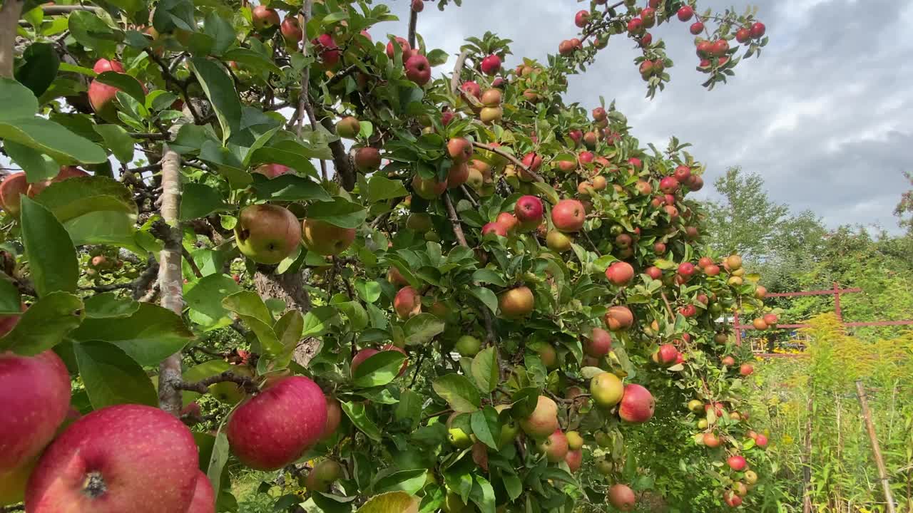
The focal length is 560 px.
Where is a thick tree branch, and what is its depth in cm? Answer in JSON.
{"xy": [170, 276], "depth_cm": 77.8}
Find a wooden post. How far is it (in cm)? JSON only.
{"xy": [874, 447], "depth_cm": 333.9}
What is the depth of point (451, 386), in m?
1.252
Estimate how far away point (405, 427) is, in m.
1.274
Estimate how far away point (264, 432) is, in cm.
80.0
